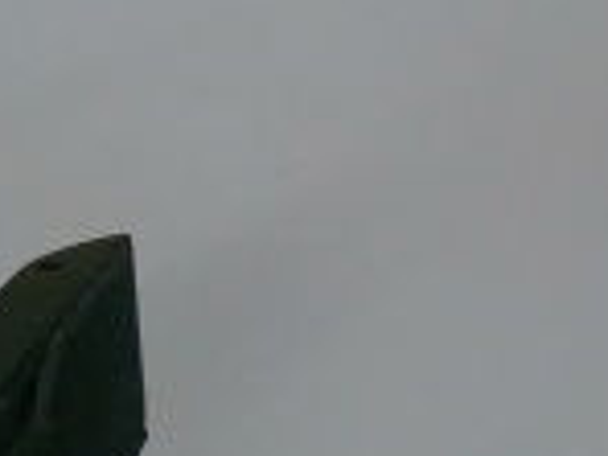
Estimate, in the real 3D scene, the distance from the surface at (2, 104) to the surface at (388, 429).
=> 159 mm
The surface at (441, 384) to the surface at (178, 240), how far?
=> 89 mm
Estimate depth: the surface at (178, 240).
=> 272 mm
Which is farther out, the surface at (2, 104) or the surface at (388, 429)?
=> the surface at (2, 104)
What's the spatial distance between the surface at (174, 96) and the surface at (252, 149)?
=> 33 mm
